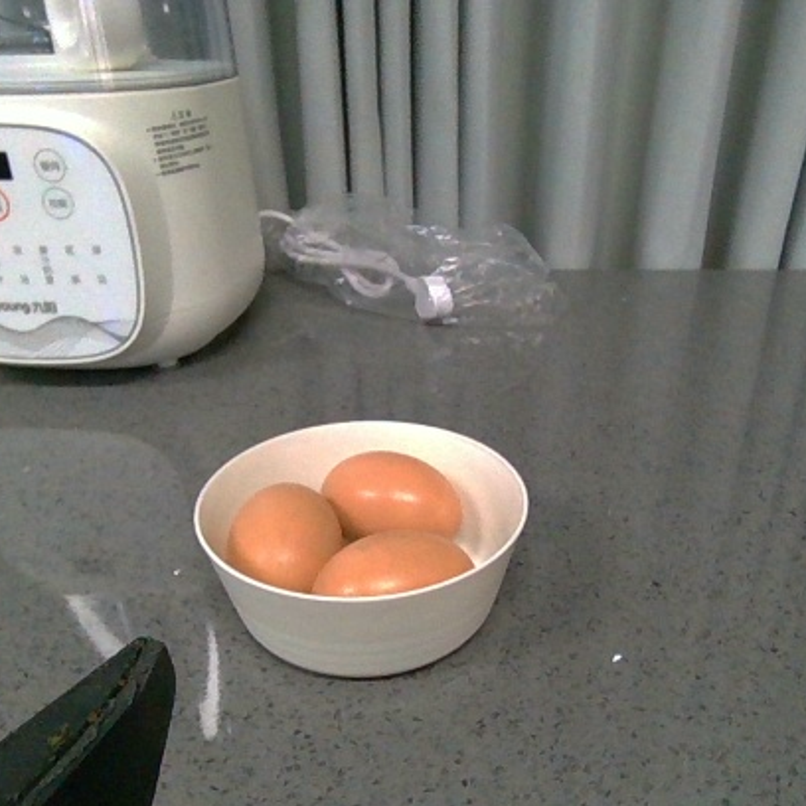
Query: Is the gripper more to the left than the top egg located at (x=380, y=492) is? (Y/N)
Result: N
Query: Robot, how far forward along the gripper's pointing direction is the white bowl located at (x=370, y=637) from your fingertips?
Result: I'd say 11.5 centimetres.
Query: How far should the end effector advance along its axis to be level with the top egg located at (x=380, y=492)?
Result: About 18.1 centimetres, forward only.
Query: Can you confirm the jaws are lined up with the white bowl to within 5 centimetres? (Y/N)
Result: N
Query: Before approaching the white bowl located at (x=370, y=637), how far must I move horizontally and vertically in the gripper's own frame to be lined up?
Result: Move 2.3 centimetres left and 9.6 centimetres down.
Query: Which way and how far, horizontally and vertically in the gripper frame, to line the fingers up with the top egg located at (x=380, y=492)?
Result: It's 2.2 centimetres left and 8.3 centimetres down in the gripper's frame.
